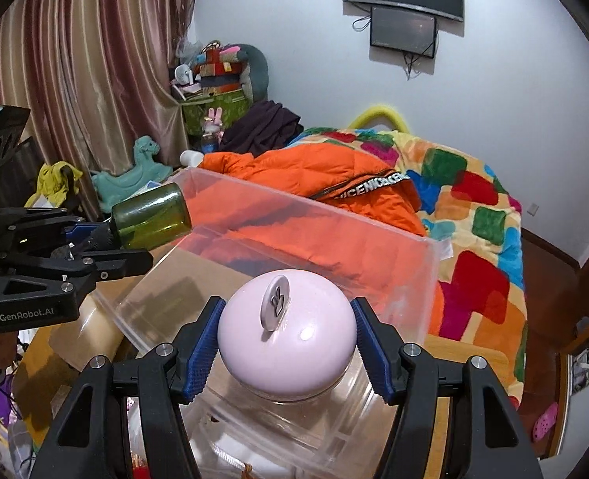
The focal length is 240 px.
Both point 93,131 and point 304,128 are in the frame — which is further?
point 304,128

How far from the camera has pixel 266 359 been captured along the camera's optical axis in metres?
0.080

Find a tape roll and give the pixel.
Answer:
(77, 334)

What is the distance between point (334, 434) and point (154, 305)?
0.198m

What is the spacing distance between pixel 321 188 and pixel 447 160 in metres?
0.631

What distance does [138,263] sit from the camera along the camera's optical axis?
0.133m

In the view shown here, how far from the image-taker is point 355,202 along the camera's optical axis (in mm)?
326

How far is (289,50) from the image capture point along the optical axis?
1333 mm

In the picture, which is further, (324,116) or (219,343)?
(324,116)

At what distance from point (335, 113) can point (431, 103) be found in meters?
0.681

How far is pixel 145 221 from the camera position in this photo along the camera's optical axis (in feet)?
0.450

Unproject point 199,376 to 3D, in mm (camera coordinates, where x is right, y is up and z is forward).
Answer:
(-33, -49, 72)

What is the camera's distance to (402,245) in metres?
0.168

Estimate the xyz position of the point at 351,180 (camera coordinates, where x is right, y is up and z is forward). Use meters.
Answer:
(0.077, 0.078, 0.313)

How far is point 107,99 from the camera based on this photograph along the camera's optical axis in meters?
1.086

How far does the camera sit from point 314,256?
23.2cm

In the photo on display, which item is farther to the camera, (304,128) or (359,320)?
(304,128)

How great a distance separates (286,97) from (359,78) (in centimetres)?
57.5
